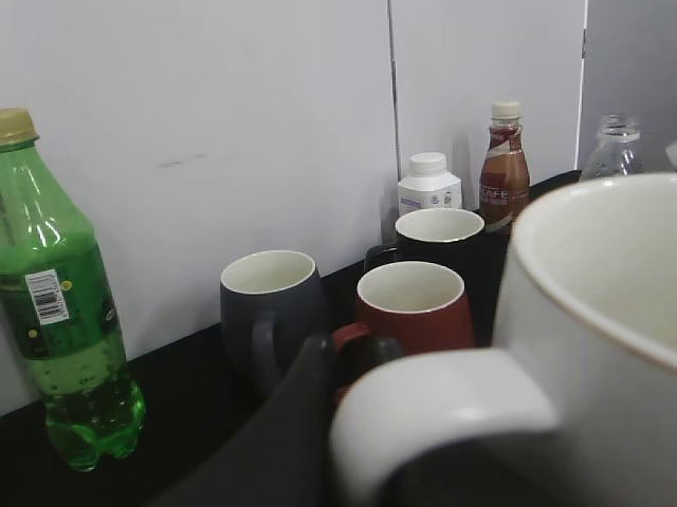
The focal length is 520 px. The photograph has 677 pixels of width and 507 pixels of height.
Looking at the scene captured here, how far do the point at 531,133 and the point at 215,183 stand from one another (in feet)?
1.736

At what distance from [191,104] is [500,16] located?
0.451 metres

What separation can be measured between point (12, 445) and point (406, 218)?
369 millimetres

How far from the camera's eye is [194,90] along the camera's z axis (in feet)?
1.494

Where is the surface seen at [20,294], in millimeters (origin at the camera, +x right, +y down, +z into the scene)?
(-184, 34, 304)

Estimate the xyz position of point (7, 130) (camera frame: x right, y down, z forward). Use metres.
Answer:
(-0.185, -0.059, 0.293)

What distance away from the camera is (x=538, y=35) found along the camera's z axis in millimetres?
758

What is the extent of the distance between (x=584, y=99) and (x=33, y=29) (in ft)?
2.645

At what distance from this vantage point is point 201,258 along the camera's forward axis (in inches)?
19.50

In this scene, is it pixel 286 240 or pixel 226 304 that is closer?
pixel 226 304

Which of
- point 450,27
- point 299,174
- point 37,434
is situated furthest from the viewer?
point 450,27

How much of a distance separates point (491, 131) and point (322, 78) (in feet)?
0.739

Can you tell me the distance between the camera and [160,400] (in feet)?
1.345

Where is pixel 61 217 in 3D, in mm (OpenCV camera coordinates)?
(-166, -11, 315)

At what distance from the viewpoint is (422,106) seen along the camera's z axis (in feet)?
2.095

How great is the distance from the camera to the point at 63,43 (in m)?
0.386

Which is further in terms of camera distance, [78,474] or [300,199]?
[300,199]

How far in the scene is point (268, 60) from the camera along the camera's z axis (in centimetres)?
49.4

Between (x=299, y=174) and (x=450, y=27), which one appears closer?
(x=299, y=174)

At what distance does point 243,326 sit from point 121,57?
233 mm

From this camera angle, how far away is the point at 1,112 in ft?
0.971

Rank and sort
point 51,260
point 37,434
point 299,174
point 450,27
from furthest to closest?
point 450,27, point 299,174, point 37,434, point 51,260

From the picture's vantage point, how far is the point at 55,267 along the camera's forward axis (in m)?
0.307
